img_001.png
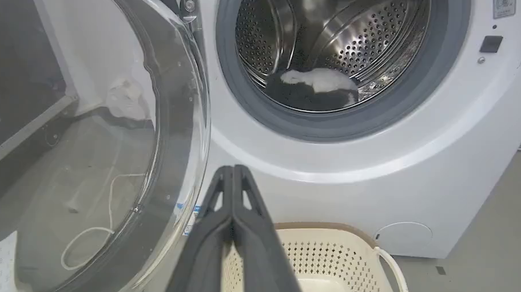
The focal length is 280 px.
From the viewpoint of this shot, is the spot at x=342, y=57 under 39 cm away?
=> no
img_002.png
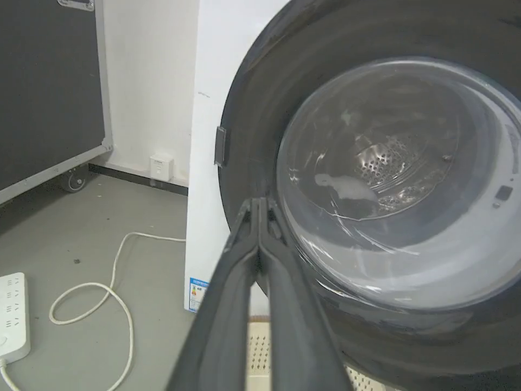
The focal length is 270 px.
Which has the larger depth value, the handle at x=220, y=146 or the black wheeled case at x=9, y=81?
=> black wheeled case
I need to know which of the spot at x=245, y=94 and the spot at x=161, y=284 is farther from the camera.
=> spot at x=161, y=284
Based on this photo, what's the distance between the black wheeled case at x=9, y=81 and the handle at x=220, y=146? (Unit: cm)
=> 68.3
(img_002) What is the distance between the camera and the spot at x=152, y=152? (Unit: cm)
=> 112.4
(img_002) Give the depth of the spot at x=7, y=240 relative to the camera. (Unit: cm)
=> 79.7
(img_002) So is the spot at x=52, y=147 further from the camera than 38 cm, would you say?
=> yes
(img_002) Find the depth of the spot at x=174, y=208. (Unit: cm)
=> 107.4
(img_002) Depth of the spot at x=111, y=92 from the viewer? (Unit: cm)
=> 103.6
